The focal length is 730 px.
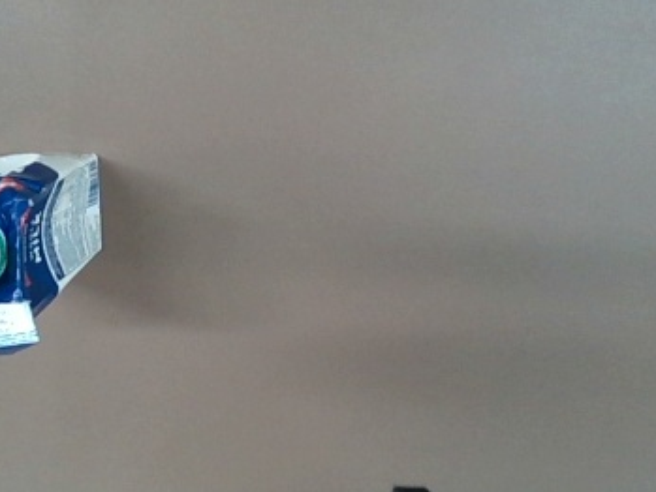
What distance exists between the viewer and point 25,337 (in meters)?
0.320

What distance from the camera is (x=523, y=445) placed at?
60.6cm

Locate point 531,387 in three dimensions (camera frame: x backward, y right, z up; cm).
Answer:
(-59.3, 15.6, -11.1)

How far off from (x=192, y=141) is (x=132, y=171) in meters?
0.048

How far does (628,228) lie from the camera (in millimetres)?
570

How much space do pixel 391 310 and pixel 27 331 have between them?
30.2 cm

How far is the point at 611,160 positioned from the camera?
55.5 centimetres

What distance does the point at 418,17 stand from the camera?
1.666ft

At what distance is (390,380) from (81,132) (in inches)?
11.69

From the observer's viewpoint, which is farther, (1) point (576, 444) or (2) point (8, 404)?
(1) point (576, 444)

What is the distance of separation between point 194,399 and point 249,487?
0.292ft

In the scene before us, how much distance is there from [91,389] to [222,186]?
0.187m

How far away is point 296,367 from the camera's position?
1.837 ft

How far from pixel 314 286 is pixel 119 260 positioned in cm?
14.5

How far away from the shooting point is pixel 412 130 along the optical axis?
1.729 feet

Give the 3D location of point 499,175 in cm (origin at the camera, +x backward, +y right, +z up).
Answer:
(-54.5, 12.2, 5.1)

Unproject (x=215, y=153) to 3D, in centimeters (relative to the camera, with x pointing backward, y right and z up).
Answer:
(-50.9, -8.0, 6.6)

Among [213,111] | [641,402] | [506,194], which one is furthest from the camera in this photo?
[641,402]

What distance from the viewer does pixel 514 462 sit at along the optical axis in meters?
0.608

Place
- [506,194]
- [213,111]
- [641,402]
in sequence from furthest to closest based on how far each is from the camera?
[641,402], [506,194], [213,111]

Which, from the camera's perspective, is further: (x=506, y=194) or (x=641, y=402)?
(x=641, y=402)

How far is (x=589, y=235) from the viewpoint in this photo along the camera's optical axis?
0.567 m
